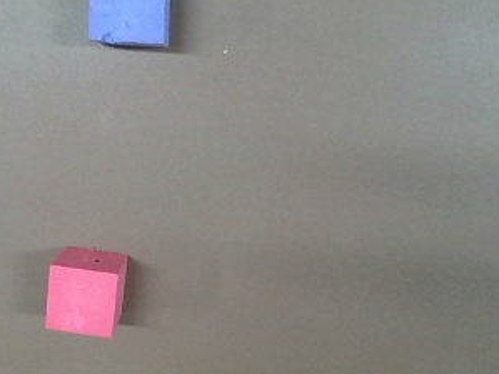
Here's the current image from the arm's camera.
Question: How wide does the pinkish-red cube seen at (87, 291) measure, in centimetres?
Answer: 6.6cm.

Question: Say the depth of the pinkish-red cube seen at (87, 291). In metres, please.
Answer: 0.554m.

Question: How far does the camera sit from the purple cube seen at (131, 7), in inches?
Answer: 20.1in.

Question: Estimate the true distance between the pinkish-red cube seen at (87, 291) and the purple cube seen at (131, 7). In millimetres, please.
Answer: 238mm.

